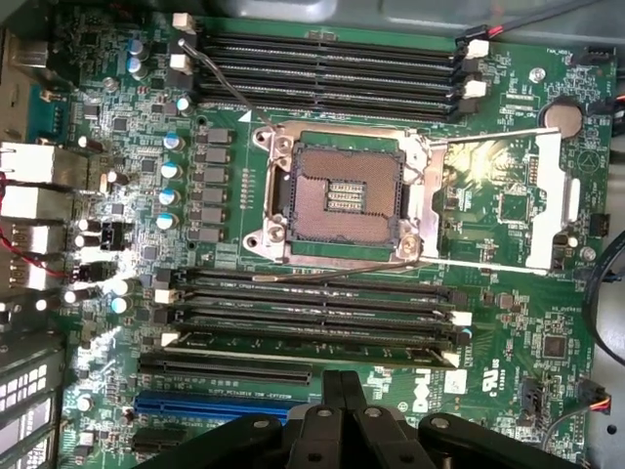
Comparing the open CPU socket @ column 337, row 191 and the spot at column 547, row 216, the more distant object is the open CPU socket @ column 337, row 191.
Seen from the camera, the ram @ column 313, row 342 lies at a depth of 197 mm.
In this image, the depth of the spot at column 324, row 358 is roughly 175 mm.
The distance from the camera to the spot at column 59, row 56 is 187 mm.
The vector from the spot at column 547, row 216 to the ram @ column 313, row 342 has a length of 121 mm.
